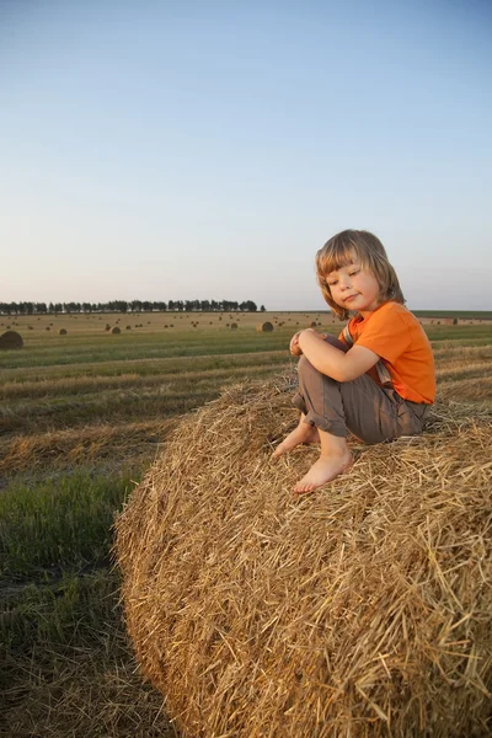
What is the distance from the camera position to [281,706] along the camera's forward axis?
7.01 feet

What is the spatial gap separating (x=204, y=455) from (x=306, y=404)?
2.71 feet

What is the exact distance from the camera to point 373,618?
200cm

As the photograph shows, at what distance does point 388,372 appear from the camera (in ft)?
10.2

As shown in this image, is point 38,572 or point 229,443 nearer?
point 229,443

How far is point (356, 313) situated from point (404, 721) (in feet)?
7.03

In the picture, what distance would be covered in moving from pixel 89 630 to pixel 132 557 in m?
0.50

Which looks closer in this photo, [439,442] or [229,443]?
[439,442]

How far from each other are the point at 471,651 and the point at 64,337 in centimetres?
3031

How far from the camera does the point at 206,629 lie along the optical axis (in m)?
2.67

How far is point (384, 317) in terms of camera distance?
2.96 m

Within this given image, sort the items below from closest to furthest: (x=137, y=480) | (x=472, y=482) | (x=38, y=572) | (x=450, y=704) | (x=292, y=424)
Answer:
1. (x=450, y=704)
2. (x=472, y=482)
3. (x=292, y=424)
4. (x=38, y=572)
5. (x=137, y=480)

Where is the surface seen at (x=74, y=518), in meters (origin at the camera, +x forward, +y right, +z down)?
(4.73, -1.36, 1.19)

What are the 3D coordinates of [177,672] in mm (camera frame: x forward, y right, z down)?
(2914, -333, 1481)

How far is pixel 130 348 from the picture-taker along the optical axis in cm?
2231

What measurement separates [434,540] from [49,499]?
11.9 feet

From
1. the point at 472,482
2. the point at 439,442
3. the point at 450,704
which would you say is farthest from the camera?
the point at 439,442

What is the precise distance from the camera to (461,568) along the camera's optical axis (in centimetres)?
199

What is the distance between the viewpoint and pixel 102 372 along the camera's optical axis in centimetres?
1478

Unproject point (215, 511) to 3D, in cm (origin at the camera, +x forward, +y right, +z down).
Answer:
(310, -16, 74)

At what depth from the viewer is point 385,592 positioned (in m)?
2.02

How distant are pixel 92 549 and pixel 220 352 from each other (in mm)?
16545

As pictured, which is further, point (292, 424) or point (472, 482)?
point (292, 424)
